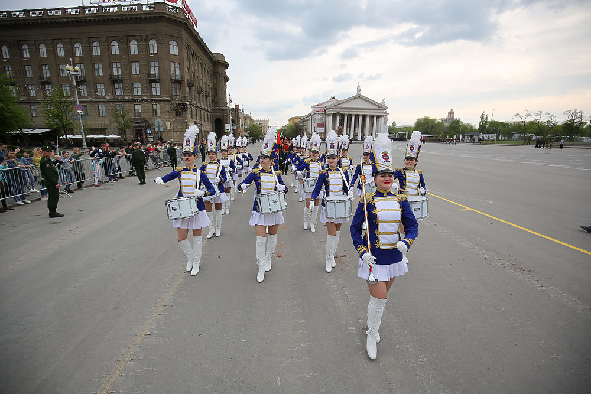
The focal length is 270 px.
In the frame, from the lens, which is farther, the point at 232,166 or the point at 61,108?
the point at 61,108

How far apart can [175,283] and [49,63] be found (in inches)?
2591

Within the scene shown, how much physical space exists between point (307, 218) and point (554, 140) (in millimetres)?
97616

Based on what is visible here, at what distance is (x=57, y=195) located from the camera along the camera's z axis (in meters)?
8.69

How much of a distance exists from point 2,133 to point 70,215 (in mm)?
29525

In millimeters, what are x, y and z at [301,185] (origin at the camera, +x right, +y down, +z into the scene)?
(297, -626, 14383)

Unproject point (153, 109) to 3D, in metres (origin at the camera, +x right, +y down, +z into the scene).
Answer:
(-24.87, -15.30, 47.53)

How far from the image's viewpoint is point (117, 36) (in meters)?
46.9

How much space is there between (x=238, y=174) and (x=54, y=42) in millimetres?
58946

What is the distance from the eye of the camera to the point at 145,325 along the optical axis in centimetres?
373

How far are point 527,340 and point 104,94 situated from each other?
2408 inches

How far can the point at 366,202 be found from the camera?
132 inches

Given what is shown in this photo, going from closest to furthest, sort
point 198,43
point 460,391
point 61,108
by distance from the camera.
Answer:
point 460,391 < point 61,108 < point 198,43

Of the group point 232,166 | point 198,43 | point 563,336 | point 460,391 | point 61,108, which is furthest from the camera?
point 198,43

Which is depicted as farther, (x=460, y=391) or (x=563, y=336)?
(x=563, y=336)

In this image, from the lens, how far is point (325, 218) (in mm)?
5328

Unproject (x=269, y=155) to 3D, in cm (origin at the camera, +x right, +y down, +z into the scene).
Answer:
(-53, -83, 543)

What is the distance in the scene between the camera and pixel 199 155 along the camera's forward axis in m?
36.8

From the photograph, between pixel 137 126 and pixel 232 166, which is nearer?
pixel 232 166

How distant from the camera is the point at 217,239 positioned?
23.6ft

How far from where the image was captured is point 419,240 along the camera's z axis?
702cm

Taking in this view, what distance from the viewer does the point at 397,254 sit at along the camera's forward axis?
331 centimetres

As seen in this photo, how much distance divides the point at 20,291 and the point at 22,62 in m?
68.1
